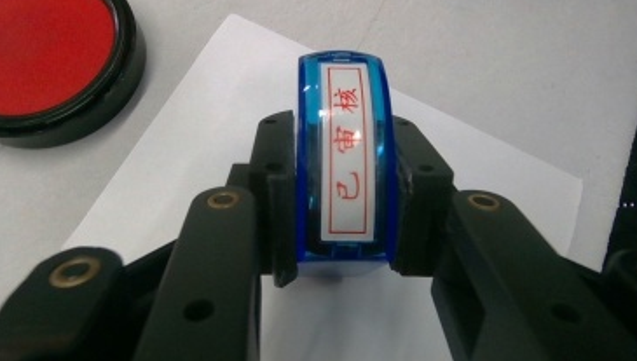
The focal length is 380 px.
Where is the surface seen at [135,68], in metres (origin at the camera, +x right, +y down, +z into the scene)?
(-0.064, -0.039, 0.131)

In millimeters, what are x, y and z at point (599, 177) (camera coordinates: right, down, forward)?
(101, -1, 138)

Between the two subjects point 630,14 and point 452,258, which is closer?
point 452,258

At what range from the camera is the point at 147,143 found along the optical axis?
0.129 metres

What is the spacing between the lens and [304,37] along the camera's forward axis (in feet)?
0.481

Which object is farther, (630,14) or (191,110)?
(630,14)

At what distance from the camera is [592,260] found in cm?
12.9

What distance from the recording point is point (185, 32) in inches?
5.65

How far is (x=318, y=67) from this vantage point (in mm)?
94

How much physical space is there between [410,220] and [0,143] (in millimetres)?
137

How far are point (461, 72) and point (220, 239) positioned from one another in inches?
4.77

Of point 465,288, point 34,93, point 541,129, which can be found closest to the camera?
point 465,288

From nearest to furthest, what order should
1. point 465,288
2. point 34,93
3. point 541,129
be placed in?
point 465,288 → point 34,93 → point 541,129

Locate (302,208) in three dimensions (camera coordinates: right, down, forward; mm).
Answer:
(-4, 6, 88)

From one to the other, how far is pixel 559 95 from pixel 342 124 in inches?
4.23

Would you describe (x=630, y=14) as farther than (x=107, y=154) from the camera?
Yes

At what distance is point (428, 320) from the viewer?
11.9 centimetres

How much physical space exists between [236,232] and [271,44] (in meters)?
0.100

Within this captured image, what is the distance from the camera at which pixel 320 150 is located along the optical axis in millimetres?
87

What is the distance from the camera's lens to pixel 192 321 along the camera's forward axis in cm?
5.1

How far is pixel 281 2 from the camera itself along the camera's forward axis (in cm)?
15.1

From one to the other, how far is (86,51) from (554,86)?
171 mm

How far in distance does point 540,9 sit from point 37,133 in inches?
7.65
